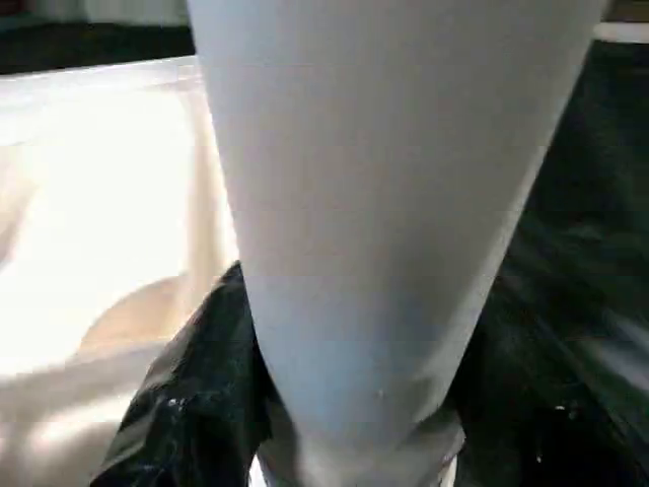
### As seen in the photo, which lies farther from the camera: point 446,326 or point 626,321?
Point 626,321

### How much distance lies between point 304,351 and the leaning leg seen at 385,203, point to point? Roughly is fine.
3 cm

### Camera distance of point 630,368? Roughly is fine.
15 cm

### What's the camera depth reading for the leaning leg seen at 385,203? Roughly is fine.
5 cm

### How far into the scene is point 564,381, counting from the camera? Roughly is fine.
6 cm

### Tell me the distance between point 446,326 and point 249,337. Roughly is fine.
3 cm

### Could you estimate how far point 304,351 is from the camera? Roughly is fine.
6 cm

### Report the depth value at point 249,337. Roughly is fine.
7 cm

